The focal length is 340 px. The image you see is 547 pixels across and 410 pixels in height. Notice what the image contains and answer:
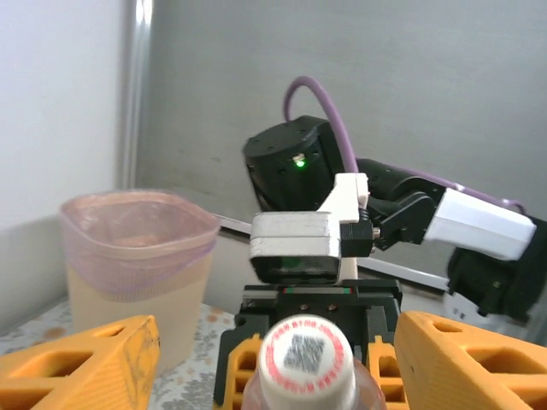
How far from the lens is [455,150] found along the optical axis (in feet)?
2.384

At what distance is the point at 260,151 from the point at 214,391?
150 mm

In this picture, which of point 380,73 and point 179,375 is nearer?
point 179,375

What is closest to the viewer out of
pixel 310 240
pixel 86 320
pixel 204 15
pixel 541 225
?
pixel 310 240

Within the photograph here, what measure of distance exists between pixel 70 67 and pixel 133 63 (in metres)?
0.164

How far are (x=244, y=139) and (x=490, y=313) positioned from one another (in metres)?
0.643

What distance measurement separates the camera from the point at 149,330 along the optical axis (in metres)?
0.089

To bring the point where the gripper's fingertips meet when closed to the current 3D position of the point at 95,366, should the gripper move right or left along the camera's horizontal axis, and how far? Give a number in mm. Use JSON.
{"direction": "left", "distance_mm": 36}

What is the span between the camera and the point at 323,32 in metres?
0.749

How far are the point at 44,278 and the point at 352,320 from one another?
2.783ft

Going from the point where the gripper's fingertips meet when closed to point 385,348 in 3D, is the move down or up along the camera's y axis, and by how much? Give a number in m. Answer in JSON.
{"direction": "down", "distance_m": 0.038}

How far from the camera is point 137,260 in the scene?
1.631 ft

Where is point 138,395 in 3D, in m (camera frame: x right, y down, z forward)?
(-0.032, 0.047, 0.081)

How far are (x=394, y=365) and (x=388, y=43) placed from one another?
28.42 inches

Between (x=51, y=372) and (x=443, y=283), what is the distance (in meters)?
0.863

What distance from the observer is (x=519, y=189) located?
707 millimetres

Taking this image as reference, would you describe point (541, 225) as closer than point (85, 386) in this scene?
No

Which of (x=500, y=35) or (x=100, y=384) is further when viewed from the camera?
(x=500, y=35)

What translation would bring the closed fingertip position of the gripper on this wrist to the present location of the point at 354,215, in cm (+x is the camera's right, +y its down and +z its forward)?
(3.7, -3.0, 6.2)

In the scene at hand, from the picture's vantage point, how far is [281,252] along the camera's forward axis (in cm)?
15.2

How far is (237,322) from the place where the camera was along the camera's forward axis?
0.639 ft

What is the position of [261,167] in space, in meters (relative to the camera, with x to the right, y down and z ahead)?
(-0.006, -0.026, 0.234)

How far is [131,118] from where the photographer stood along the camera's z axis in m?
0.893

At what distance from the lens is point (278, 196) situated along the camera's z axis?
0.790 feet

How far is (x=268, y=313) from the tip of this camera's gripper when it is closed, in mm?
110

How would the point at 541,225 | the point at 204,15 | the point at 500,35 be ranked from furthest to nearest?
the point at 204,15 > the point at 500,35 > the point at 541,225

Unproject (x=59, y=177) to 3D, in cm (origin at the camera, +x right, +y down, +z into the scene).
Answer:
(-48.4, -6.4, 76.7)
